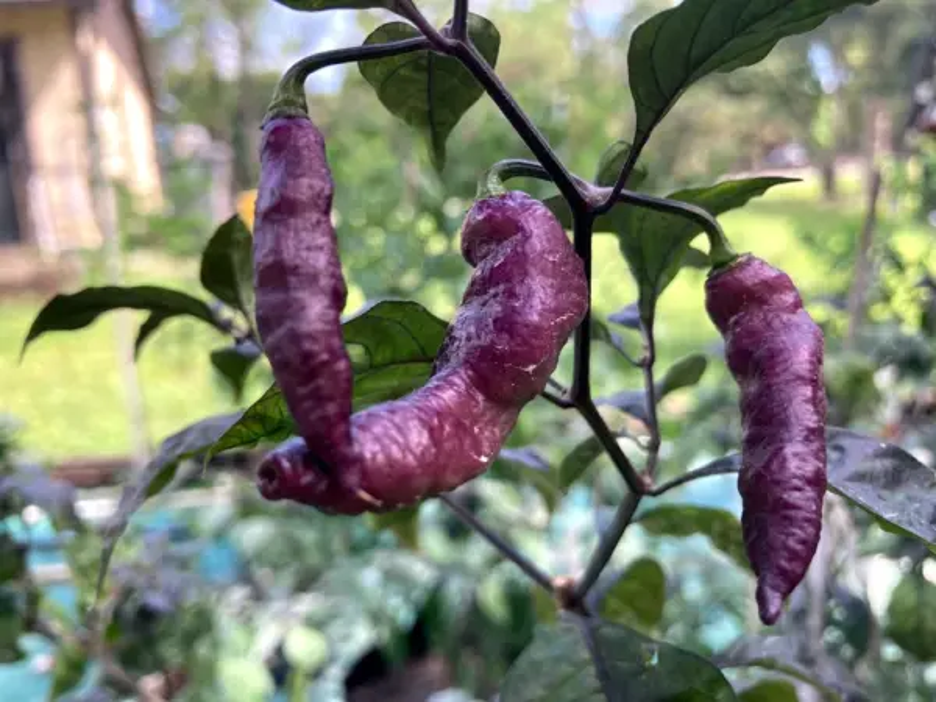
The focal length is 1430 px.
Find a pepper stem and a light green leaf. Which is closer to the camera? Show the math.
Pepper stem: at (323, 60), depth ≈ 28.4 cm
Light green leaf: at (429, 81), depth ≈ 35.7 cm
Comparison: 28.4 < 35.7
Closer to the camera: pepper stem
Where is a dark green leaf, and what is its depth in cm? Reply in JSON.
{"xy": [375, 361], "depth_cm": 33.3}
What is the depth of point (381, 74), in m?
0.349
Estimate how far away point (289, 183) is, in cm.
25.5
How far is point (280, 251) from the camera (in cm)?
24.9
